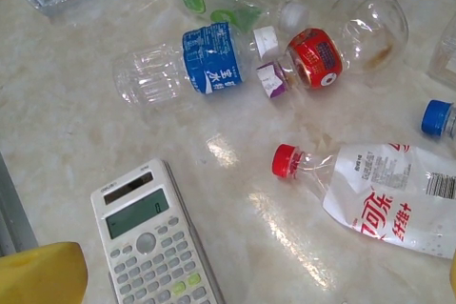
Starting at the middle of the photo, does the path to the crushed red-capped bottle at (409, 196) head away from or towards the right border?
Answer:
Towards
If I nudge the crushed red-capped bottle at (409, 196) closer to the blue-labelled bottle at (186, 69), which way does it travel in the photo, right or left?
Answer:
Left
To separate the blue-labelled bottle at (186, 69) from the gripper, is it good advice to move the blue-labelled bottle at (186, 69) toward the camera image's right?
Answer:
No
